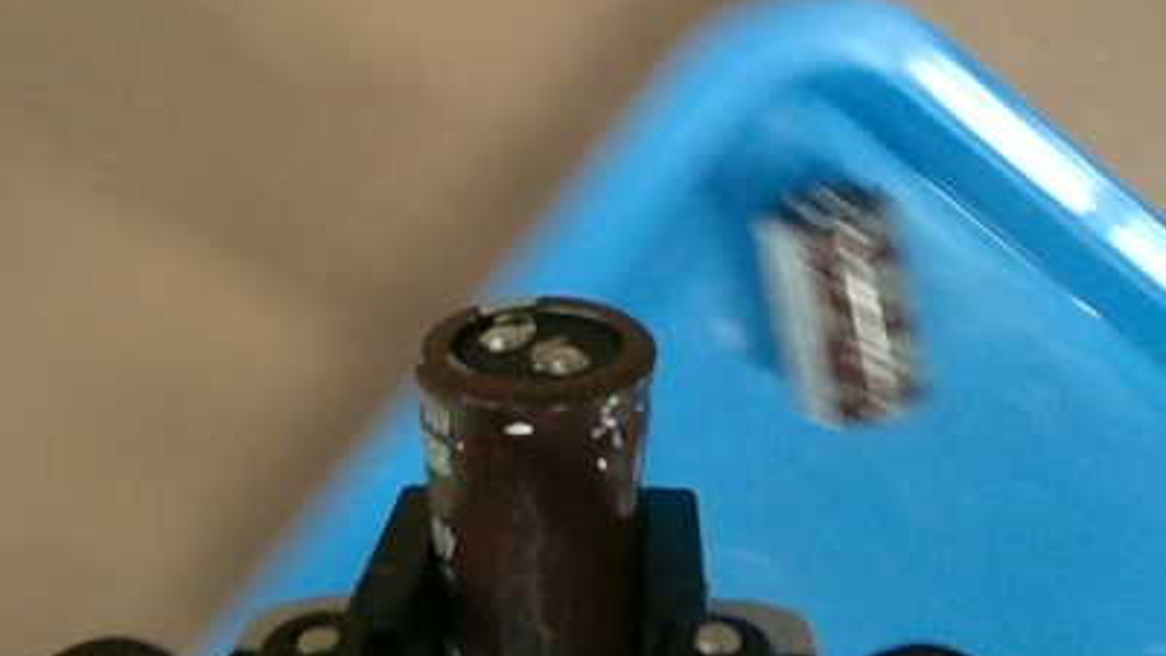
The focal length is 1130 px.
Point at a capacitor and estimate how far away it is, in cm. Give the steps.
Location: (540, 549)
Edge pixels: (438, 561), (642, 561)
Size in the image = 642 − 438 = 204 px
True size ≈ 2.4 cm
Depth = focal length × true size / size in the image = 1130 × 2.4 / 204 = 13.3 cm
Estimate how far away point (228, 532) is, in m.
0.276
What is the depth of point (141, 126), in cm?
25.4
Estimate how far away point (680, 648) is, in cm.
11.7
